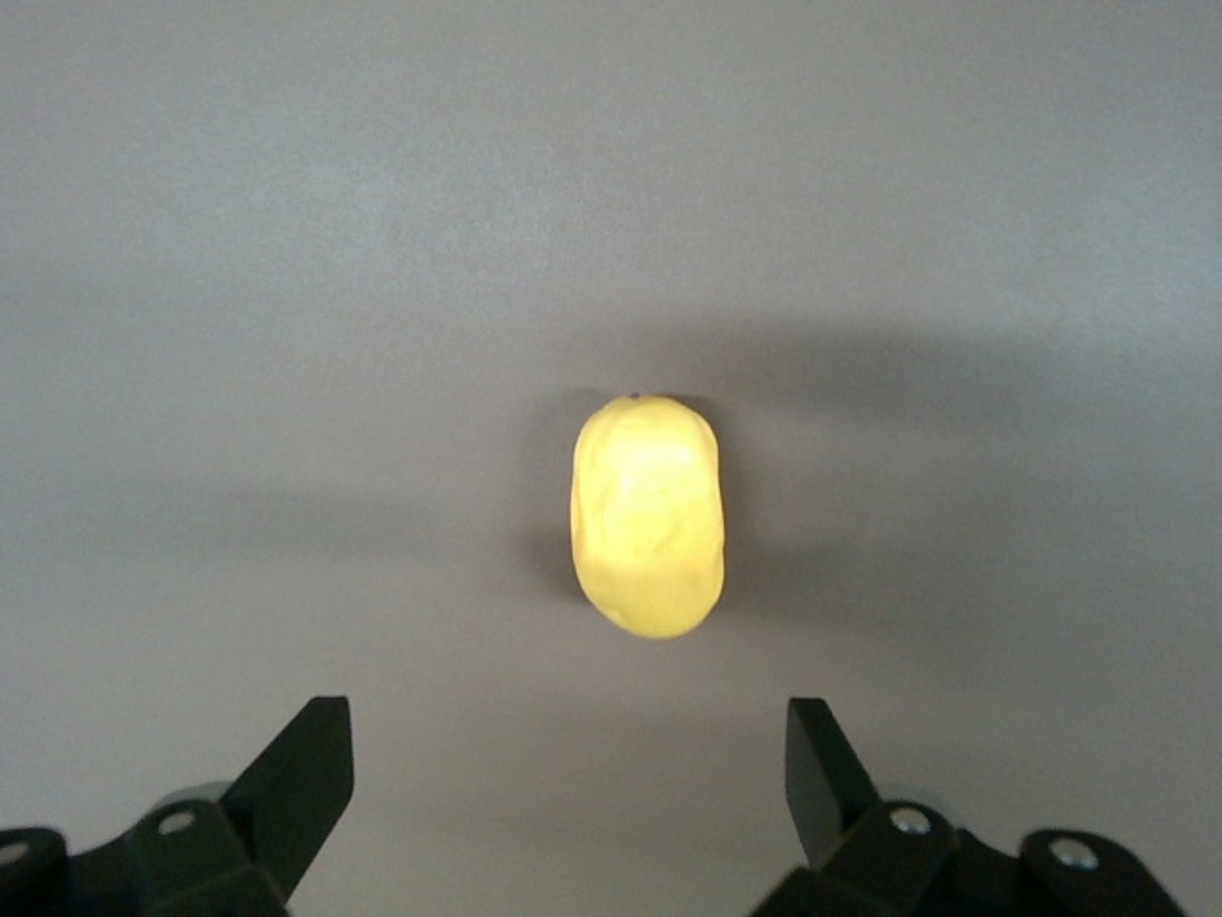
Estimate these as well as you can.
Question: Measure the width of the potato from the image. Answer in cm. Number only.
Answer: 4.6

Question: How much length does the potato have, in cm? Number only.
Answer: 7.6

Question: Please report the distance between the lens and the potato. Answer in cm. Number only.
Answer: 21.2

